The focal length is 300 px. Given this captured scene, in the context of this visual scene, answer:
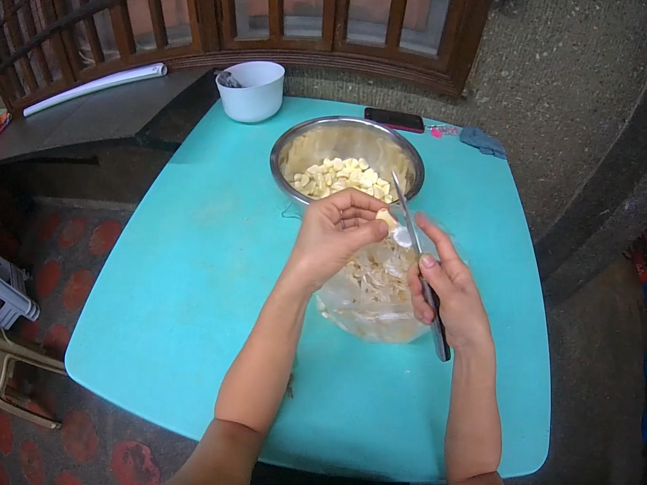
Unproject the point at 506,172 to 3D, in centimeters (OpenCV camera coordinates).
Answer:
(50.3, -20.4, 69.0)

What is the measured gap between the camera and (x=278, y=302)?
0.940 ft

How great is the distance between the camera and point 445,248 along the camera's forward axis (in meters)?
0.29

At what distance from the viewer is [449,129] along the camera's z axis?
30.18 inches

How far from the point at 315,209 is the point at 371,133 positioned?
271 mm

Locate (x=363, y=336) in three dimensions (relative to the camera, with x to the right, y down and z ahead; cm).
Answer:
(5.6, 13.0, 39.6)

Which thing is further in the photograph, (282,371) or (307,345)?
(307,345)

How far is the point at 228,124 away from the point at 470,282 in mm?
719

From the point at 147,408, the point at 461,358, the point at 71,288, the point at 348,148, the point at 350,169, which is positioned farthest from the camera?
the point at 71,288

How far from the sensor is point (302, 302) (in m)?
0.30

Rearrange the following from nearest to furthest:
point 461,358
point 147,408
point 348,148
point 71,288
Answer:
point 461,358 → point 147,408 → point 348,148 → point 71,288

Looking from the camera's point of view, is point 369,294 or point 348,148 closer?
point 369,294

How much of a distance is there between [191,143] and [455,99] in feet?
2.43

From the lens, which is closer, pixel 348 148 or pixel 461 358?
pixel 461 358

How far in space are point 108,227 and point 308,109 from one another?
1418 millimetres

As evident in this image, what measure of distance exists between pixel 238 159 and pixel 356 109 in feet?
1.20

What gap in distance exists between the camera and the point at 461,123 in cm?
80.1

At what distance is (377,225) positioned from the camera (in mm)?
291

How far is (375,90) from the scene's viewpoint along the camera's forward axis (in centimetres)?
78.5

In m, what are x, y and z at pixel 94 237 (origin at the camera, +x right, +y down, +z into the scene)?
(-1.331, -0.061, 1.352)

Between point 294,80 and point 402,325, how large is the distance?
763 millimetres

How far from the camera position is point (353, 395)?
1.265ft

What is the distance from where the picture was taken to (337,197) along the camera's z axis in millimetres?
302
